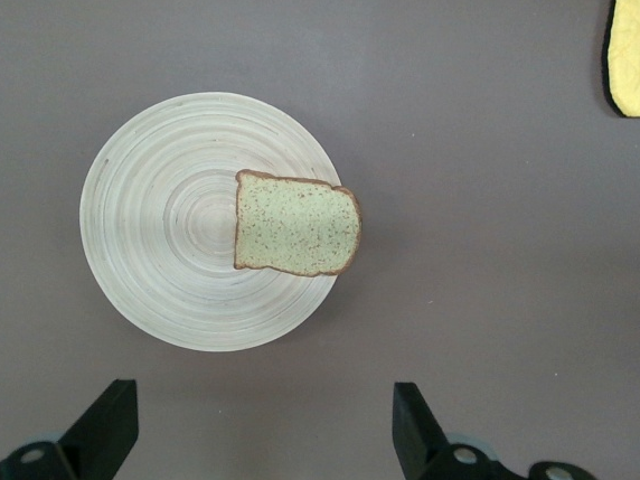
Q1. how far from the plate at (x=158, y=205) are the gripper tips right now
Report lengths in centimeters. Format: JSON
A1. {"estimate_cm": 38.4}

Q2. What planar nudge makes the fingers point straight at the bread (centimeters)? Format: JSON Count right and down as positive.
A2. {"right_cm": 1.3, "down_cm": -3.6}

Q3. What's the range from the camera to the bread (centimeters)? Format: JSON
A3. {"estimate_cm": 48.6}

